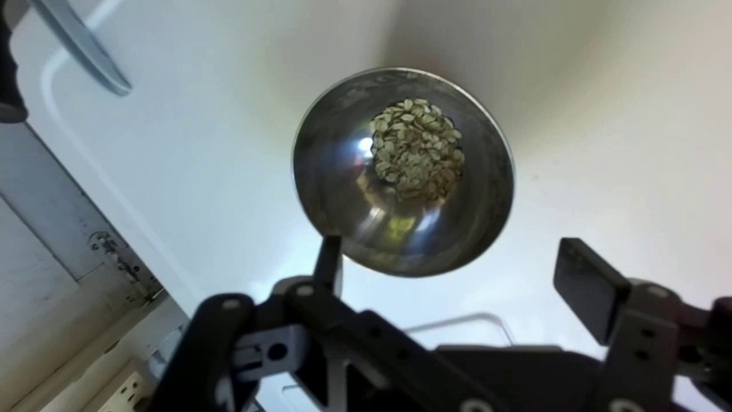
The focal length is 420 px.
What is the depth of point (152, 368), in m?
0.545
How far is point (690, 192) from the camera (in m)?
0.235
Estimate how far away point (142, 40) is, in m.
0.300
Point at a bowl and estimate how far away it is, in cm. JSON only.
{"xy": [413, 238], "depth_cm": 25.5}
